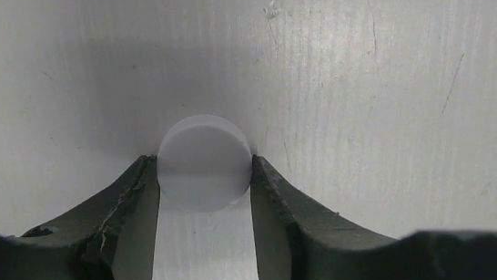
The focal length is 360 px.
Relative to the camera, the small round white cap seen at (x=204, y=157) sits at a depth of 5 inches.
